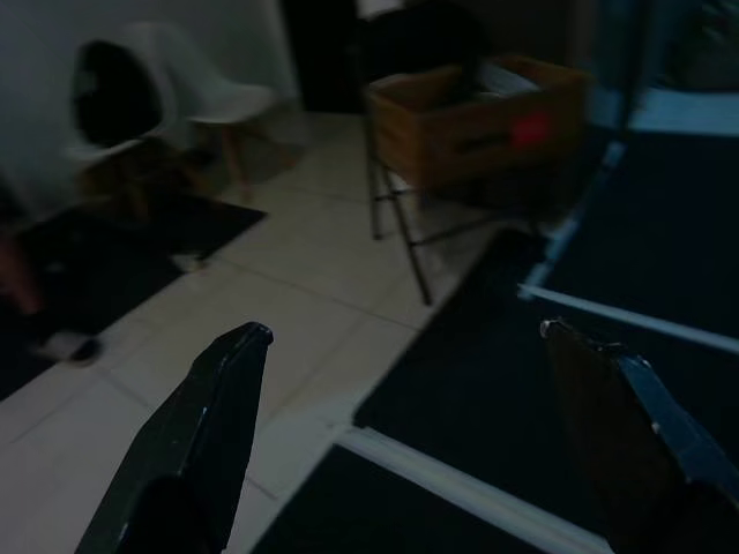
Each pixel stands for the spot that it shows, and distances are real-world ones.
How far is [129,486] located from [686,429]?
78mm

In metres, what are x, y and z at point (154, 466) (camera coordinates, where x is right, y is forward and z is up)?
(-0.030, 0.064, -0.026)

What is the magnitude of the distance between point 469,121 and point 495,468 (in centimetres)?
70.7

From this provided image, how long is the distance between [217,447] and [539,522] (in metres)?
0.945

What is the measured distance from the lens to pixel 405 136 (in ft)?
3.375

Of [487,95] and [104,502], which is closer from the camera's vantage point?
[104,502]

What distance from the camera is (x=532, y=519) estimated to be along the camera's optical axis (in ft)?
2.830

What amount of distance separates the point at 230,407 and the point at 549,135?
114.5 cm

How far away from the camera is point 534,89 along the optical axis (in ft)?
3.325

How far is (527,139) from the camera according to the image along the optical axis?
107.3cm

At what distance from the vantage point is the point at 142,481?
0.062 meters

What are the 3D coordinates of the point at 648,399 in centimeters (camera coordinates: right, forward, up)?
(4.2, 7.3, -2.0)

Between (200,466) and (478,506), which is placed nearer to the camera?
(200,466)

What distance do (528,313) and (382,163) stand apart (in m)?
0.545

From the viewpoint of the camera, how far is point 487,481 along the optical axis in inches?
36.07

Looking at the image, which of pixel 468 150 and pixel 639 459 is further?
pixel 468 150

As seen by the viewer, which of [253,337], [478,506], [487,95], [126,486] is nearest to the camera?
[126,486]

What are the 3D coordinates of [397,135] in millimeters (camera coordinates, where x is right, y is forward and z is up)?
(53, 1068, 313)

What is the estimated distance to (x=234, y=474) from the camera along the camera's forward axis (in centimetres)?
8.4

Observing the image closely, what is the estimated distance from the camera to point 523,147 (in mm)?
1082

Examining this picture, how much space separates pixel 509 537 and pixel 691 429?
92.4 centimetres

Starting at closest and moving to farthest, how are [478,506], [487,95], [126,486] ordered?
[126,486] < [478,506] < [487,95]

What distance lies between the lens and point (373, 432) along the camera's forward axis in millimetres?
1038
